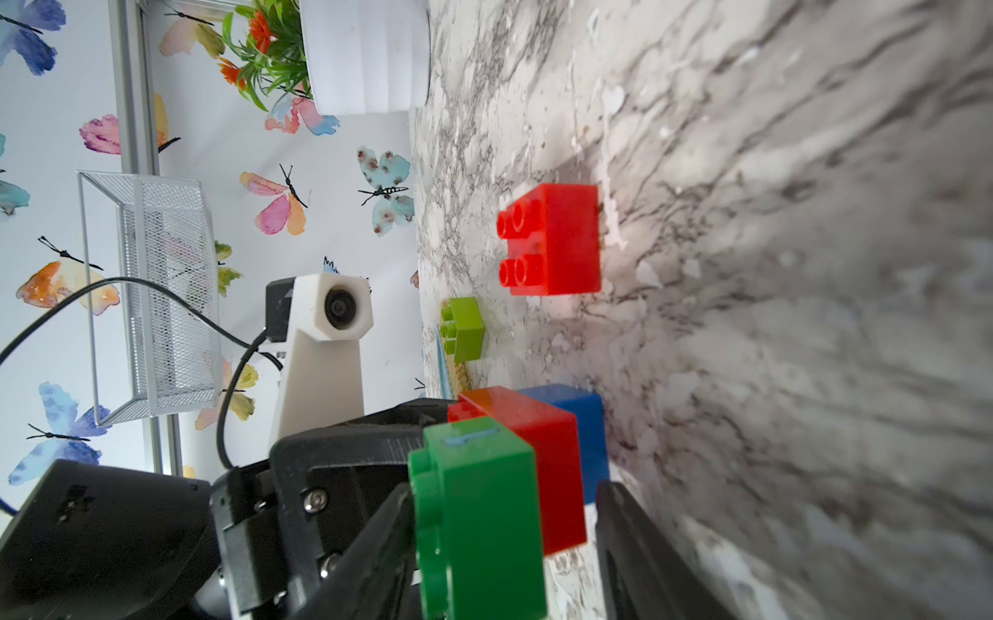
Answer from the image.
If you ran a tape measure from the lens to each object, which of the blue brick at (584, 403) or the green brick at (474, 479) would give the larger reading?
the blue brick

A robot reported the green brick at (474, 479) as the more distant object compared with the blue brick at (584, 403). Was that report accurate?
no

